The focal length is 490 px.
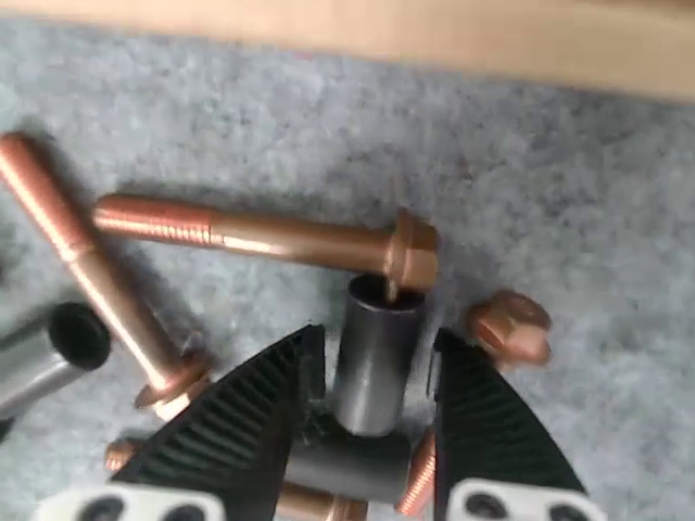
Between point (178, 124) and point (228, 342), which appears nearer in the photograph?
point (178, 124)

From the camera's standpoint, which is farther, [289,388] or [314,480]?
[314,480]

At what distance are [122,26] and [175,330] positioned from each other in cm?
7.0

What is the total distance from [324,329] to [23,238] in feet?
0.245

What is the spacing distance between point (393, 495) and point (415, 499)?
16mm

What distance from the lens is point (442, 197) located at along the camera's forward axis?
0.365ft

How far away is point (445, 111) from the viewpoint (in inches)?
4.11

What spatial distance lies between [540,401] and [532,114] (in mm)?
75

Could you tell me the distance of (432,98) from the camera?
103 mm

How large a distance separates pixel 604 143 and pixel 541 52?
30mm

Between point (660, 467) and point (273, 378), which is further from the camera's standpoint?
point (660, 467)

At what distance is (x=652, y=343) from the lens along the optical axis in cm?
12.5

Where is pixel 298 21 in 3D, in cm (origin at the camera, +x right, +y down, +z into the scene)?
(-1.1, -4.3, 8.9)

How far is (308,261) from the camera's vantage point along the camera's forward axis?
10.7 centimetres

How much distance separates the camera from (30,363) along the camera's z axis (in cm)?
11.2

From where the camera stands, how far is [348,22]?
8.8 centimetres

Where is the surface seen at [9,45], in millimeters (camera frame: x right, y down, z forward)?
(-72, -45, 101)

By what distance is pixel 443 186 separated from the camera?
0.110 m

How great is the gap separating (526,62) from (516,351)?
2.34 inches

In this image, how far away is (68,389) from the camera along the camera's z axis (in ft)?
0.436

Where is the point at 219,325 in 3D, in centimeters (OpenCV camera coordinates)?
(-3.5, 1.6, 12.5)
